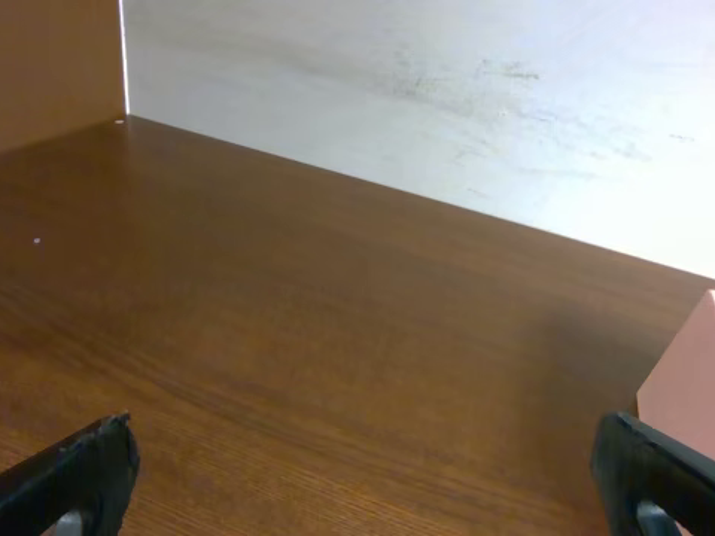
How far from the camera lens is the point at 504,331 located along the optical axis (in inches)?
16.46

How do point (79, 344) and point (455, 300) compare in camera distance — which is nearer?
point (79, 344)

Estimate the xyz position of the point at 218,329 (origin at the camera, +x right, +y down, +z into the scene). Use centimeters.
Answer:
(-10.4, 4.6, 36.4)

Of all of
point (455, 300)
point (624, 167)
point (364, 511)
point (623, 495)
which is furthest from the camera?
point (624, 167)

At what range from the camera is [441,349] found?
38.4 cm

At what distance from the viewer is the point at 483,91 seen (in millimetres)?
554

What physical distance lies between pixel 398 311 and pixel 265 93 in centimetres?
38.2

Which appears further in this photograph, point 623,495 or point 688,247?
point 688,247

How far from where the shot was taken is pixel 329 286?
1.418 ft

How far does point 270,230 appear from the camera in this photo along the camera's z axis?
0.50 m

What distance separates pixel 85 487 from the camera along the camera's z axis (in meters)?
0.08

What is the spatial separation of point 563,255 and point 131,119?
2.034 ft

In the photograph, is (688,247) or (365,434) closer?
(365,434)

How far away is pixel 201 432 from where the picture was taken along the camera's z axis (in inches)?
11.32

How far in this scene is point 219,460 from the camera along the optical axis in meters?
0.27

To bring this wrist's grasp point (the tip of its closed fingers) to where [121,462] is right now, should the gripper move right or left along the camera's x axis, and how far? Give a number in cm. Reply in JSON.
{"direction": "left", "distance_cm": 4.6}

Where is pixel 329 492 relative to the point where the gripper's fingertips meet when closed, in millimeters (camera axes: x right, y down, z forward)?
(-17, 91, 173)

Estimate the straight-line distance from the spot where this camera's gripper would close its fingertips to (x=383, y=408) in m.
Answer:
0.24

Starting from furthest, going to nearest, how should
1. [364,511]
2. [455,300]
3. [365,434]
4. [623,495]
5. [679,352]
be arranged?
[455,300] > [679,352] > [365,434] > [364,511] > [623,495]

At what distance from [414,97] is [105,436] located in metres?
0.56

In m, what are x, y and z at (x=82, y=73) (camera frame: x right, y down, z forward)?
(-0.354, -0.251, 0.626)

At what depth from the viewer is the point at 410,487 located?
277mm

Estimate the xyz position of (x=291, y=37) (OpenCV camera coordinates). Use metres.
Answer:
(-0.081, -0.284, 0.596)

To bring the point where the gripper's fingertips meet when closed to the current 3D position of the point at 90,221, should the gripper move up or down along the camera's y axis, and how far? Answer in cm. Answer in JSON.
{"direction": "up", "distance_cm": 7.9}

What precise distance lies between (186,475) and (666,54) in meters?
0.57

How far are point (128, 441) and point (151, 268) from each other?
0.35 m

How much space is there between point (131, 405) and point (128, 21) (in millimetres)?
576
